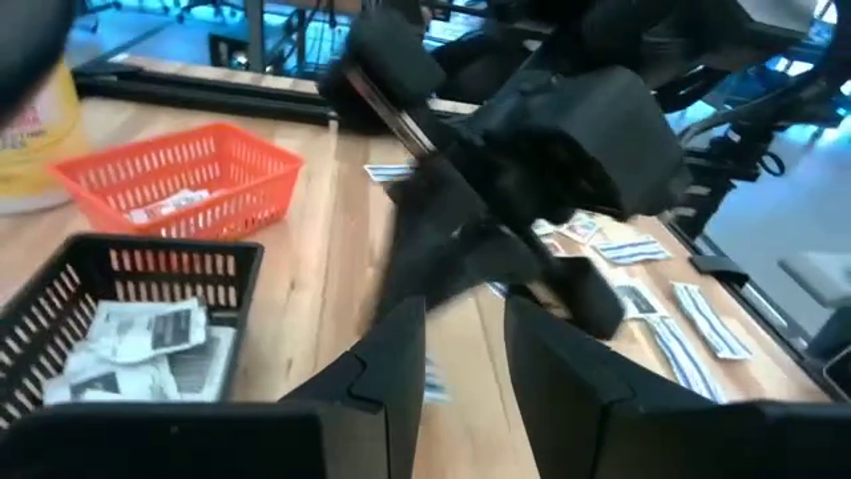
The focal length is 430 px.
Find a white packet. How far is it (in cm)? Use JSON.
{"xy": [130, 337], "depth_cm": 25.4}
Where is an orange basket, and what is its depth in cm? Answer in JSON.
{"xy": [214, 159], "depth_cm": 42.2}
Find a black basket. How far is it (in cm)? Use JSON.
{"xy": [104, 266], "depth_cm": 27.1}
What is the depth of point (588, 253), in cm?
44.9
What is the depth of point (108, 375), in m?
0.236
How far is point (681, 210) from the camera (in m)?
0.724
